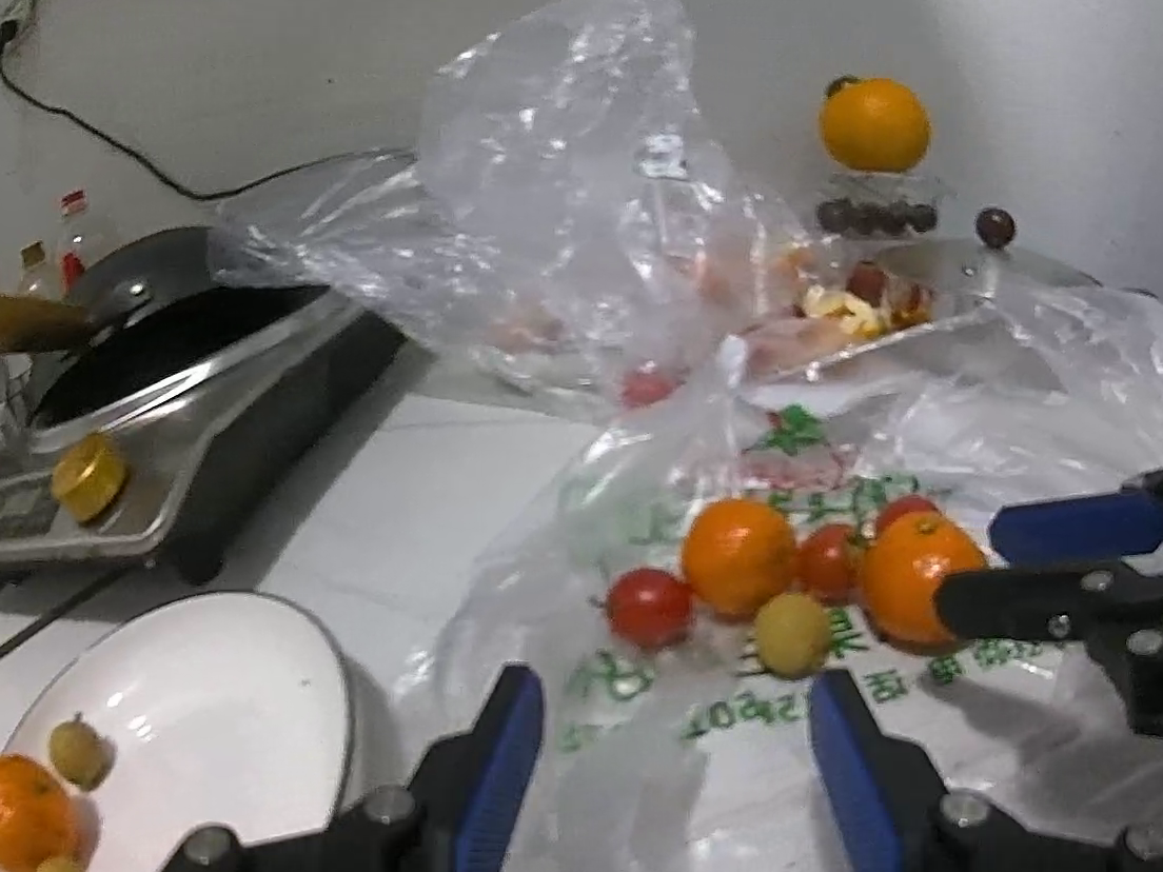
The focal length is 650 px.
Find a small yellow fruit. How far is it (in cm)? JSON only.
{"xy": [793, 633], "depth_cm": 19.4}
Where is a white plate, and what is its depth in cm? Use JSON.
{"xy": [220, 705], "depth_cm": 19.3}
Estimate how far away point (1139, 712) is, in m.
0.084
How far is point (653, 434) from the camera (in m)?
0.267
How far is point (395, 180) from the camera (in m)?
0.426
